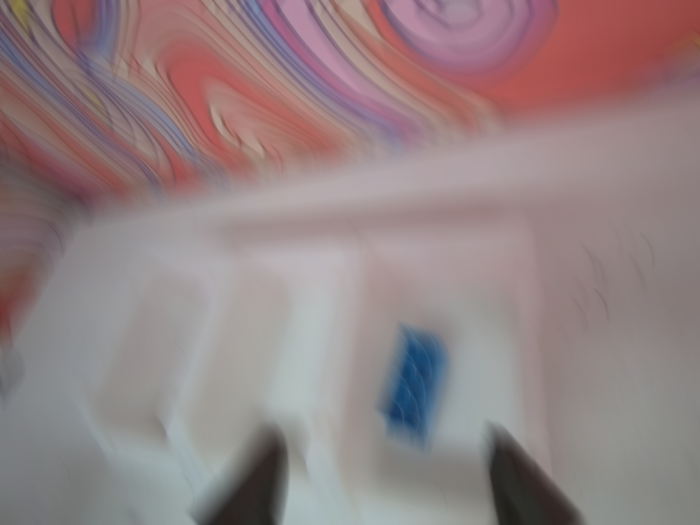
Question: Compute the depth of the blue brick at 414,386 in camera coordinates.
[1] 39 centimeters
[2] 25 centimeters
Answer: 2

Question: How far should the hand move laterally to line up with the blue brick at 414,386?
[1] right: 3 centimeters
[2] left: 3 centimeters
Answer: 1

